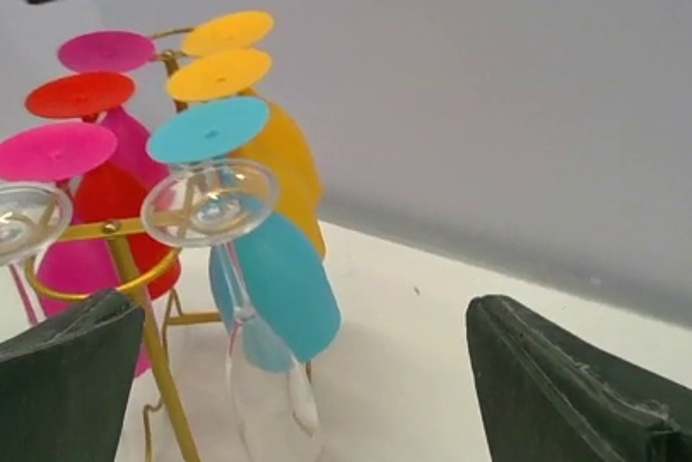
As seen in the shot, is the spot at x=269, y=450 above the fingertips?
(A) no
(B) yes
A
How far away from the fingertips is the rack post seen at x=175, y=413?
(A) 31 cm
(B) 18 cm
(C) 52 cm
A
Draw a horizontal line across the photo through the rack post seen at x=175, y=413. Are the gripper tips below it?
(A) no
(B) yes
A
